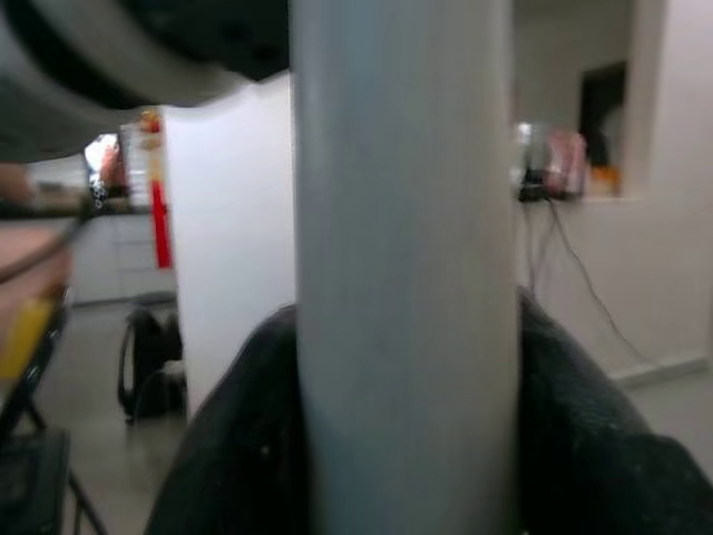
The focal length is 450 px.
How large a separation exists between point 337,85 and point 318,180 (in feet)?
0.043

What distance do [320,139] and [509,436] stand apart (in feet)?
0.167

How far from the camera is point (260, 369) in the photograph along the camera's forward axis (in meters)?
0.068

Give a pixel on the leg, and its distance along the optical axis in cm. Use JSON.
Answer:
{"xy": [408, 280], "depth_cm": 5.8}

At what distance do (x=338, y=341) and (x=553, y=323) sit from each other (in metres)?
0.040

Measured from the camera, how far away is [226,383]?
68 mm

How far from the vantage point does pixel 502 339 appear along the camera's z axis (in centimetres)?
6.1

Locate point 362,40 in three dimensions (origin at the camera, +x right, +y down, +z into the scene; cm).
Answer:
(0.0, -3.0, 5.8)

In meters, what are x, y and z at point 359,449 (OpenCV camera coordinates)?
(0.000, 0.025, 0.062)

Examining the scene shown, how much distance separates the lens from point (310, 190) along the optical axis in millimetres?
65

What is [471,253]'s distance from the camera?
0.058 metres

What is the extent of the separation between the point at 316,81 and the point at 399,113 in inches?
0.57

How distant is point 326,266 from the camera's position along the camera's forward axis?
6.2 cm

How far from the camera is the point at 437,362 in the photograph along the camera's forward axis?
0.193 feet

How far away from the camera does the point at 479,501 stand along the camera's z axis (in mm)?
63
